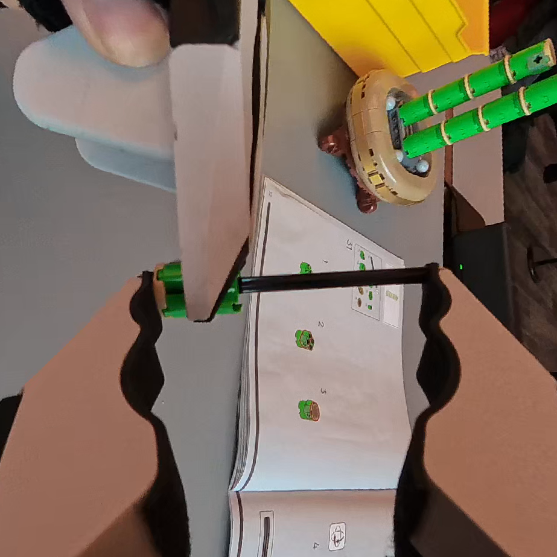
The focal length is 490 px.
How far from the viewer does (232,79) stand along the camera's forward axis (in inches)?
4.41

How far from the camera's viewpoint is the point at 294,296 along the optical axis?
323 millimetres

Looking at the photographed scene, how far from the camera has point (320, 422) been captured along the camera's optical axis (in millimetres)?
308

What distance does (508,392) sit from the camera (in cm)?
8.5

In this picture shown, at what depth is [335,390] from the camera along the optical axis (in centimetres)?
33.0

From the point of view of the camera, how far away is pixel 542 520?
2.47 inches

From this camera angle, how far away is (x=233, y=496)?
0.258m

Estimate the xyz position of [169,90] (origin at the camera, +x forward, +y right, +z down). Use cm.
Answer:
(12.3, -2.6, -4.5)

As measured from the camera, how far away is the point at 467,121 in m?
0.327

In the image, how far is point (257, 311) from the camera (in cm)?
29.5
